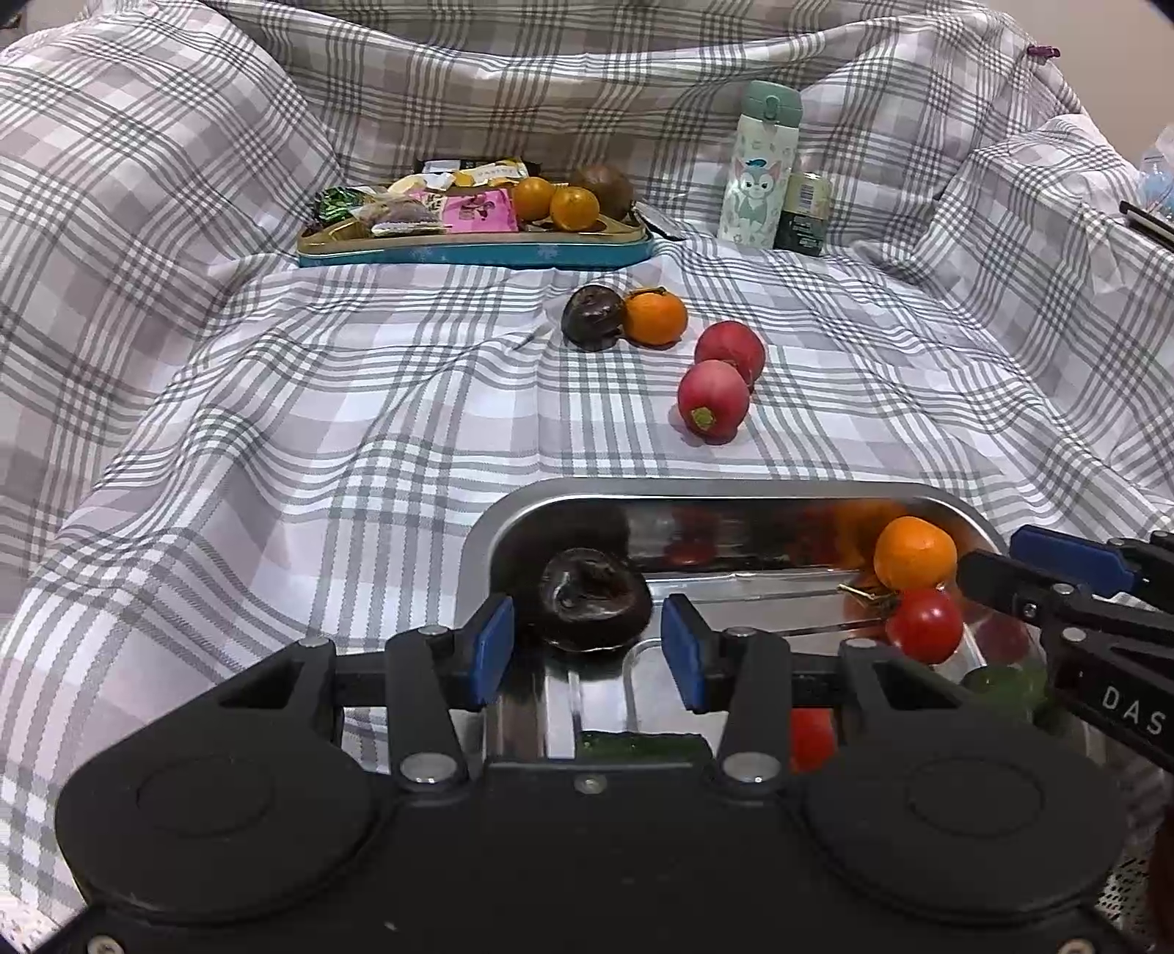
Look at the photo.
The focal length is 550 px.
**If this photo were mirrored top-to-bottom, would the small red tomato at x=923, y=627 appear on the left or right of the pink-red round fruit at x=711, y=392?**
right

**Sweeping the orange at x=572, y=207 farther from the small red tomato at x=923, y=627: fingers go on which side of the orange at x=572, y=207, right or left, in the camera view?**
right

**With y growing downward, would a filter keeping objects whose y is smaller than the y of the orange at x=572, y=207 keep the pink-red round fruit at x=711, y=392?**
no

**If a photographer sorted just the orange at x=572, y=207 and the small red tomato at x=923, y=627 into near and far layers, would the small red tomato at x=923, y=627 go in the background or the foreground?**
the foreground

